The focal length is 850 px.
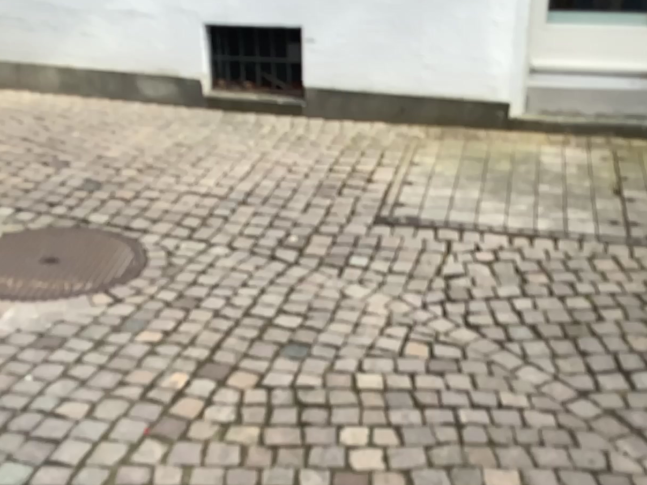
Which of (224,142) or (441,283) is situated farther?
(224,142)

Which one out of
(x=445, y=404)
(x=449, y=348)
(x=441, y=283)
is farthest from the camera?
(x=441, y=283)

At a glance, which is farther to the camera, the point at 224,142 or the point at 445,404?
the point at 224,142

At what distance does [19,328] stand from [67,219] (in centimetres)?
101

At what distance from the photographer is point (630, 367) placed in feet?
8.98

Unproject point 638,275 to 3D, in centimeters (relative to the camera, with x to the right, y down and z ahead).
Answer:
(123, 13, 330)

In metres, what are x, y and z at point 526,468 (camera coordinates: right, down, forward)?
(0.54, 0.61, 2.27)

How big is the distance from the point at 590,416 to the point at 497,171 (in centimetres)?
195

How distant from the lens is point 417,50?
15.6ft

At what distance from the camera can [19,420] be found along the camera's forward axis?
2.39 metres

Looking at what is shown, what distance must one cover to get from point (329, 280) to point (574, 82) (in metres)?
2.17

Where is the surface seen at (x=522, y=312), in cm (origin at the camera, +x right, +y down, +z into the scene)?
(72, 25, 308)

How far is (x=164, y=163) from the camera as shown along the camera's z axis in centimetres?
441

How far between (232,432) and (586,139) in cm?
297

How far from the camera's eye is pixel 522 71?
15.3ft

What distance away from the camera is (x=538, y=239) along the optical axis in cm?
361

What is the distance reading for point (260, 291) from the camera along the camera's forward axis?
127 inches

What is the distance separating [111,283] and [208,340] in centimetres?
60

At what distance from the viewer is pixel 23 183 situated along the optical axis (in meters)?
4.16

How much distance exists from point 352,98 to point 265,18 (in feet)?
2.25

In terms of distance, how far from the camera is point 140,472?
7.21 ft

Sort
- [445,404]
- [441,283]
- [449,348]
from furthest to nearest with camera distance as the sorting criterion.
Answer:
[441,283], [449,348], [445,404]
